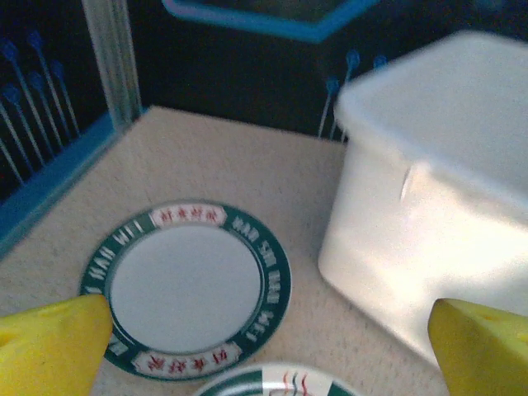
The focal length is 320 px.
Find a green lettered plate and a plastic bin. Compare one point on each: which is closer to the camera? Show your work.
Green lettered plate: at (186, 289), depth ≈ 28.4 cm
Plastic bin: at (429, 231), depth ≈ 19.4 cm
Depths: 19.4 < 28.4
Answer: plastic bin
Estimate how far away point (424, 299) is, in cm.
22.8
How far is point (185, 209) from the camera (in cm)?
34.3
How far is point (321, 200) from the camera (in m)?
0.40
